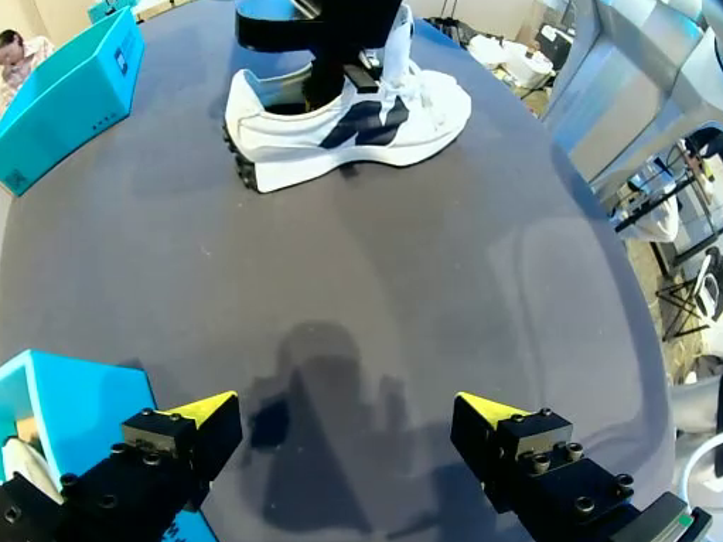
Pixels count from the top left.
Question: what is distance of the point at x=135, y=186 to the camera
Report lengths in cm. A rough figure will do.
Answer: 28 cm

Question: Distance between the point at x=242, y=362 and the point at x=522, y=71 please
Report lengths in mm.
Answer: 2574 mm

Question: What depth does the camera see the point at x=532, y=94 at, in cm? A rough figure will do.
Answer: 181 cm

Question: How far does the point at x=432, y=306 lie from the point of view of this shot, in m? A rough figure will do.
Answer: 0.27 m

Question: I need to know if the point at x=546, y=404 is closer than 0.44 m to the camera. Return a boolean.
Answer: true

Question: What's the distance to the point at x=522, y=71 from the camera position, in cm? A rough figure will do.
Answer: 168 cm

